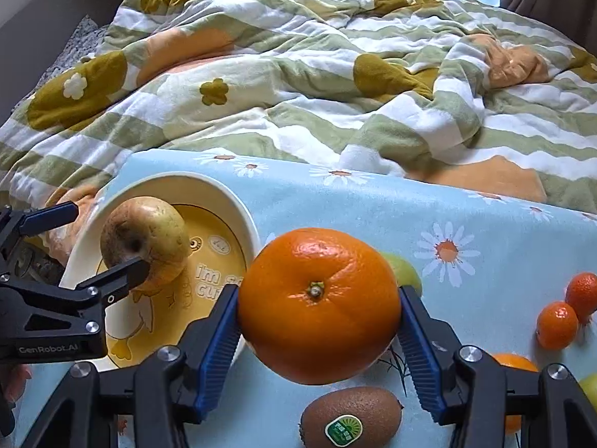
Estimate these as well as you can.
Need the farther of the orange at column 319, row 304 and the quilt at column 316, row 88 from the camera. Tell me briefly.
The quilt is further away.
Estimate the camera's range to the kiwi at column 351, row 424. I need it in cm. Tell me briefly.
It's roughly 15.3 centimeters from the lens.
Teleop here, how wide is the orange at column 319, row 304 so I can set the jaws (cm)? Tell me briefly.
About 5.4 centimeters, judging by the image.
